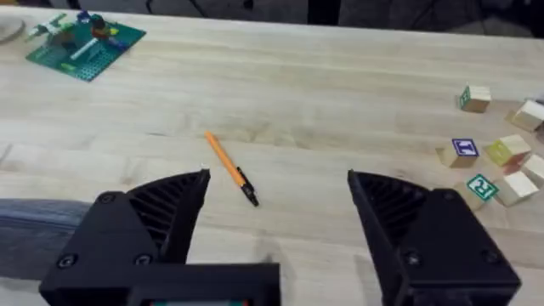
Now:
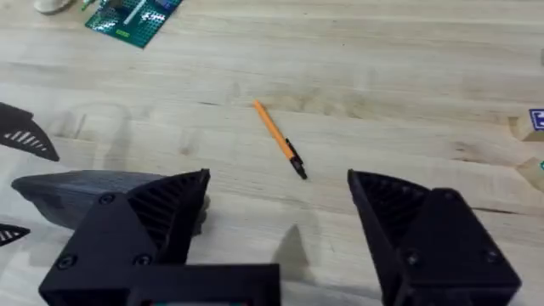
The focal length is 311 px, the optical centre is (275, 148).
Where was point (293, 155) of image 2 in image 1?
[244, 182]
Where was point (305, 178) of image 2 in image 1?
[256, 204]
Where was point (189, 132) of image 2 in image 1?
[133, 161]
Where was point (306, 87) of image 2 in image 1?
[257, 120]
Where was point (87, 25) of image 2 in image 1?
[28, 57]
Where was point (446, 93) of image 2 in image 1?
[383, 127]
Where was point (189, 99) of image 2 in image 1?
[136, 129]
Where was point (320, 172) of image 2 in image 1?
[271, 198]
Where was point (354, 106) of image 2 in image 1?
[302, 138]
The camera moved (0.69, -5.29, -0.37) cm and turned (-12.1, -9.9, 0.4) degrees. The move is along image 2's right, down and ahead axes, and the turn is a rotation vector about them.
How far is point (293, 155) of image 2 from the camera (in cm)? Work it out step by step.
Same point in image 1: (244, 182)
Lens distortion: small
With the camera's turn undone = (244, 182) rotated by (12.1, 9.9, -0.4) degrees = (298, 116)
Shift in y = 116 - 155 = -39 px
Pixels from centre = 116 - 148 = -32 px
Depth = (focal length · move down - pixels from centre · move ahead) / shift = (311 · (-5.29) - (-32) · (-0.37)) / (-39) = (-1645.19 - 11.84) / (-39) = -1657.03 / (-39) = 42.5 cm
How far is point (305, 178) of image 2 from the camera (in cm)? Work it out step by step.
Same point in image 1: (256, 204)
Lens distortion: small
With the camera's turn undone = (256, 204) rotated by (12.1, 9.9, -0.4) degrees = (310, 138)
Shift in y = 138 - 178 = -40 px
Pixels from centre = 138 - 148 = -10 px
Depth = (focal length · move down - pixels from centre · move ahead) / shift = (311 · (-5.29) - (-10) · (-0.37)) / (-40) = (-1645.19 - 3.7) / (-40) = -1648.89 / (-40) = 41.2 cm
